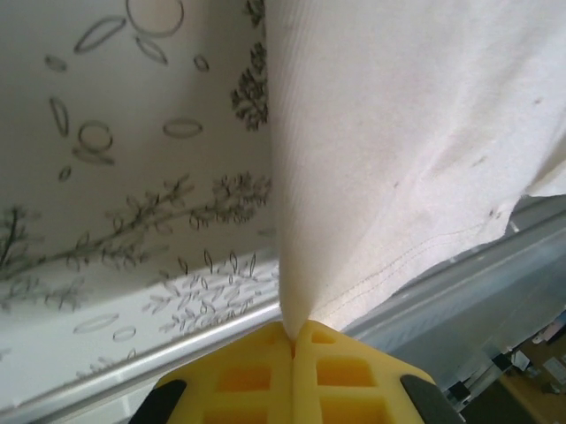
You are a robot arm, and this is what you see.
- Give me the range from the camera to pixel (348,367). Answer in m. Round it.
- 0.07 m.
- Which has the larger depth value, pixel (415,17) or pixel (512,211)?
- Pixel (512,211).
- Which sits in front relative to the camera, pixel (164,59) or pixel (507,57)?
- Pixel (164,59).
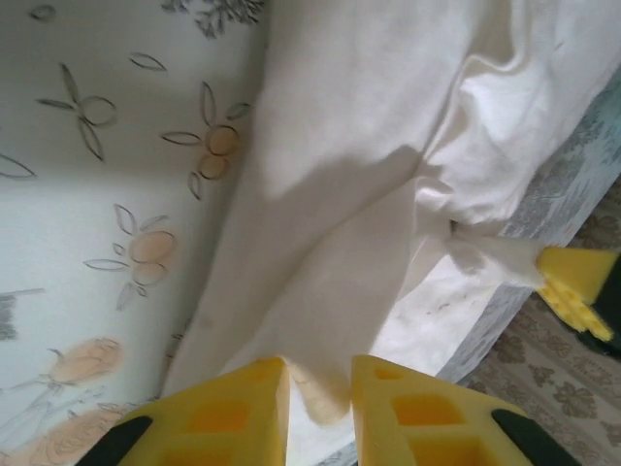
- Give me the range from the camera to pixel (375,313). Answer in m. Round it.
- 0.13 m.
- Which has the larger depth value, pixel (24,148) or pixel (584,142)?
- Pixel (584,142).
- Which sits in front relative to the camera, pixel (453,137) or pixel (323,250)?
- Pixel (323,250).
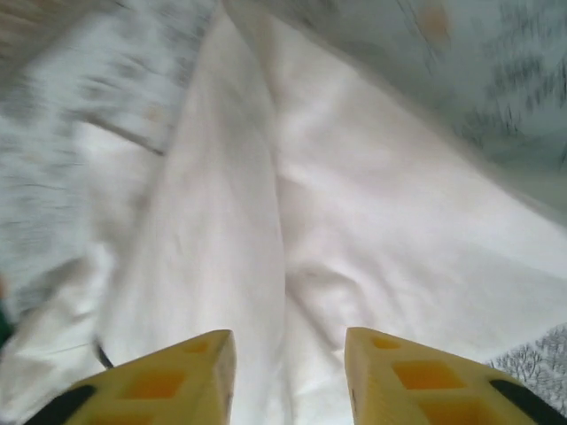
- Give me the range from the camera to pixel (308,410). Answer in m. Round it.
- 0.23 m.
- Which has the larger depth value, pixel (225,220) or pixel (76,122)?
- Pixel (76,122).
